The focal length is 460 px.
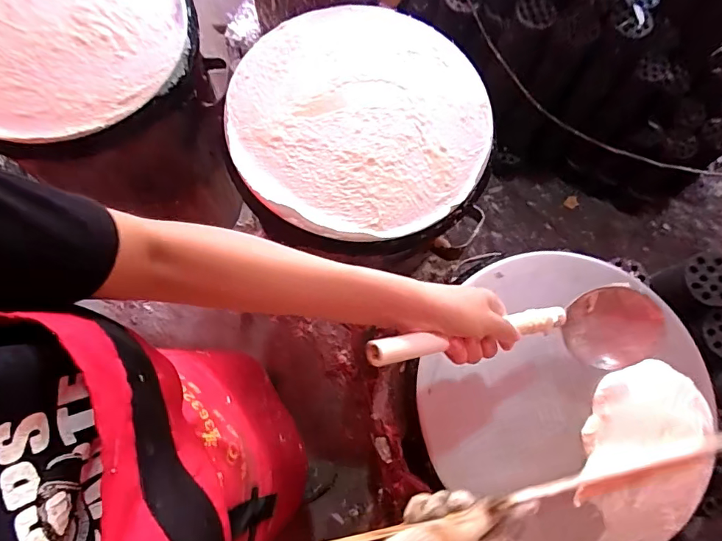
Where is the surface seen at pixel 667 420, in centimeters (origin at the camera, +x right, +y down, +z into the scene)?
(36.5, 18.1, 55.0)

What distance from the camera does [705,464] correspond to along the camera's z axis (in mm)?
566

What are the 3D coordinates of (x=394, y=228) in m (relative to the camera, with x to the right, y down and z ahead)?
(0.045, -0.056, 0.631)

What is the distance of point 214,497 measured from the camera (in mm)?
333

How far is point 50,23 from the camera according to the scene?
67.0cm

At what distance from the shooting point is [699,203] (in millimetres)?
1672

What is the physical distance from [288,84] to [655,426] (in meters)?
0.660

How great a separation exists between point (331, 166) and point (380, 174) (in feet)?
0.224

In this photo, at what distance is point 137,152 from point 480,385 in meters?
0.589

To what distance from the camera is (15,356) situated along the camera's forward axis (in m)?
0.224

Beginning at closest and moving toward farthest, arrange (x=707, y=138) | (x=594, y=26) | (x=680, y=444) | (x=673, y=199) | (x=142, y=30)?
1. (x=680, y=444)
2. (x=142, y=30)
3. (x=594, y=26)
4. (x=707, y=138)
5. (x=673, y=199)

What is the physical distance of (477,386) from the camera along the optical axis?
1.831 feet

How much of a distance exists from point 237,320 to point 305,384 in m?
0.301

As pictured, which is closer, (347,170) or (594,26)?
(347,170)

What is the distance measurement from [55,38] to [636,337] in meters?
0.837

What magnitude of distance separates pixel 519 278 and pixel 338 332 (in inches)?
34.15

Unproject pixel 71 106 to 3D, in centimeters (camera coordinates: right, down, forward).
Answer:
(-39.7, -22.4, 64.4)

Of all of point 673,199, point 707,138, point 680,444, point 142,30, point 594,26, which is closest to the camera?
point 680,444

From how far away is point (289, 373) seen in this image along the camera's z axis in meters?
1.476

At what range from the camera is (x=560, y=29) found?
4.067 ft

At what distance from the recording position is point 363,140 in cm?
67.0

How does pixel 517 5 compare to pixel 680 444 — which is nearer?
pixel 680 444

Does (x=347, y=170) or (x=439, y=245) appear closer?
(x=347, y=170)
